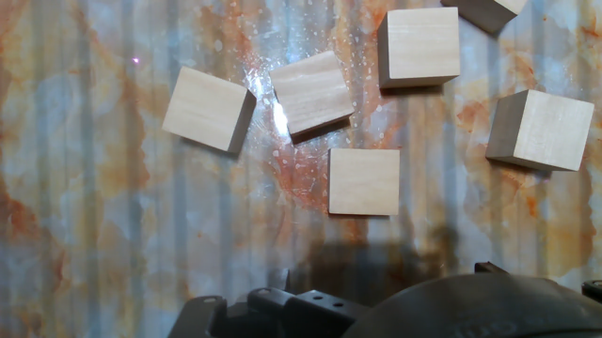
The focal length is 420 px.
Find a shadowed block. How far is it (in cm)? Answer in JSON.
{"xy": [310, 87], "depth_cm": 37.0}
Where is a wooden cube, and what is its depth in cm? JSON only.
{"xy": [419, 32], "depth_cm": 36.7}
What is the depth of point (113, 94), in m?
0.427
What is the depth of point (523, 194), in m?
0.428
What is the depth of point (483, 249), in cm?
43.0
